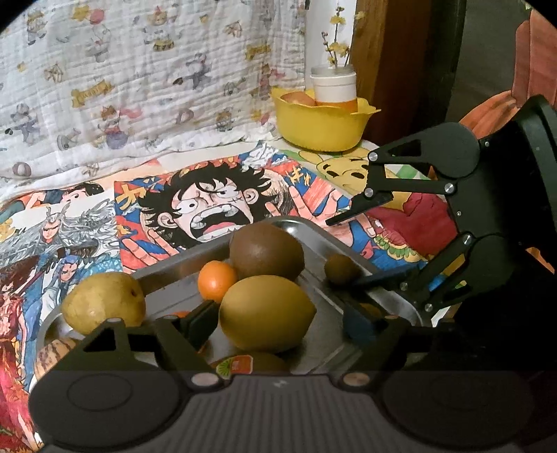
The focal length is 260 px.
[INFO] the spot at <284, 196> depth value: 13.1 inches.
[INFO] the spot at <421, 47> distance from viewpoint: 17.2 inches.
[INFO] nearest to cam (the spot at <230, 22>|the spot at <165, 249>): The spot at <165, 249>.
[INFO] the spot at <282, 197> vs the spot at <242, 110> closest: The spot at <282, 197>.
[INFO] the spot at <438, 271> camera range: 6.6 inches.
